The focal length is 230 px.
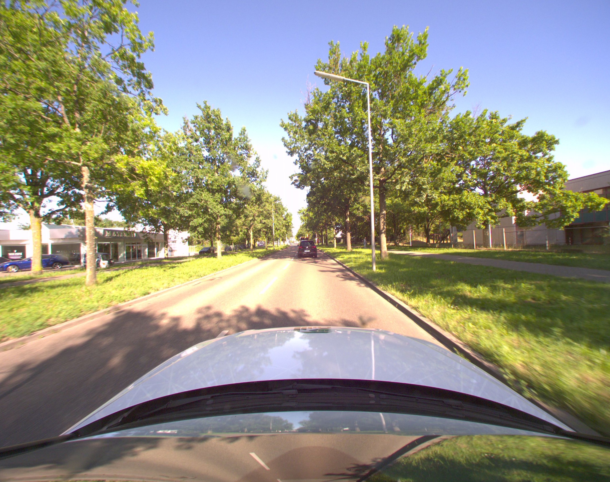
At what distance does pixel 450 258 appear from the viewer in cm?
1360

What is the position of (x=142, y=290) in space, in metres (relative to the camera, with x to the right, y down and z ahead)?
(-5.42, 1.63, 7.40)

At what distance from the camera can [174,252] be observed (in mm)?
52415

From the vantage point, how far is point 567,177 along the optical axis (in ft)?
56.6

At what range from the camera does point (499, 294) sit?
5308 mm

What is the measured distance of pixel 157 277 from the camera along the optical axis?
404 inches

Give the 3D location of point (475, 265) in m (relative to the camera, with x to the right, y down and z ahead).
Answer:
(7.05, 1.10, 9.68)

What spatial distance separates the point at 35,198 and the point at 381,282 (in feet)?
66.3

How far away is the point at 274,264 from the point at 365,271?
8.03 m

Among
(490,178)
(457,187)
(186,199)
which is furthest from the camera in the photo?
(457,187)

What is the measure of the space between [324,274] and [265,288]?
145 inches

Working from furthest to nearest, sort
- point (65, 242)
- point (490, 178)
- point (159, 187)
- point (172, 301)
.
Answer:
point (65, 242) > point (490, 178) > point (159, 187) > point (172, 301)

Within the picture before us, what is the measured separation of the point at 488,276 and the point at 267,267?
1101 centimetres

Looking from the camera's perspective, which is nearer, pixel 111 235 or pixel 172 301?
pixel 172 301

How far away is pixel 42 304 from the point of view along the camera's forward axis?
6.11 meters

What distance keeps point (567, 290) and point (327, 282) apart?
20.3 feet

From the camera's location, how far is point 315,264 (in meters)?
14.9

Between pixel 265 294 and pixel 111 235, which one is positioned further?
pixel 111 235

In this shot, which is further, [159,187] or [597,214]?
[597,214]

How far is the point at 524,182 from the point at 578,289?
17802 mm

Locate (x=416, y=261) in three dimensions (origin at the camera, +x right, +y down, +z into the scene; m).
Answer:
(5.78, 1.14, 12.24)

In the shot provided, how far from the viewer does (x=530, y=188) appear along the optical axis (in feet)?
64.5

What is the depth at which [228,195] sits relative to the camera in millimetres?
20759
